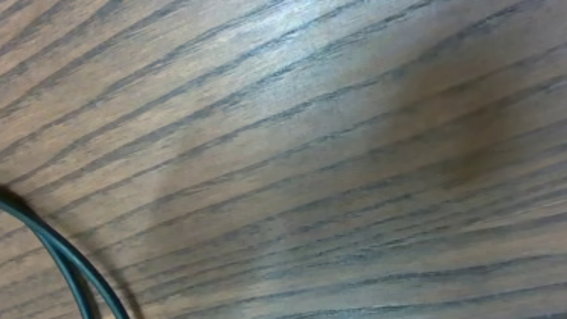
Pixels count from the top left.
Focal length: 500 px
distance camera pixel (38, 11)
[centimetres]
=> 14.8 cm
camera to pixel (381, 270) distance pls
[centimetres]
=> 14.5 cm
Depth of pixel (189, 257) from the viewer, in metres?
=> 0.156 m
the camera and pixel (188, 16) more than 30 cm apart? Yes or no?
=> no
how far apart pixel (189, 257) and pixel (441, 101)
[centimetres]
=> 8.7 cm
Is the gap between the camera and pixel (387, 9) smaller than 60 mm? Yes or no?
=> no
